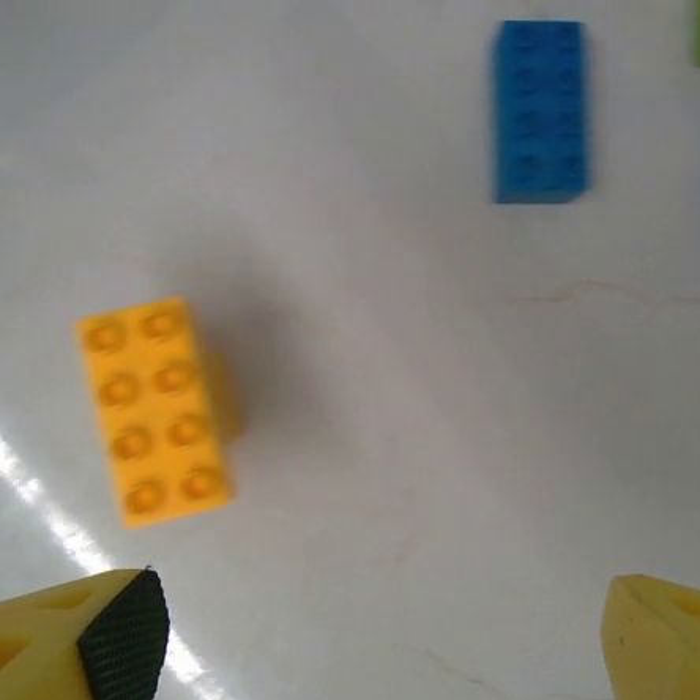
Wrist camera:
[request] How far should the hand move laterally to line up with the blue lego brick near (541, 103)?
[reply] right 5.8 centimetres
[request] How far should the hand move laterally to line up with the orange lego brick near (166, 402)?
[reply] left 6.2 centimetres
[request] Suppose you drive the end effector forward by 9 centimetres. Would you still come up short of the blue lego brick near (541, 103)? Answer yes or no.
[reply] yes
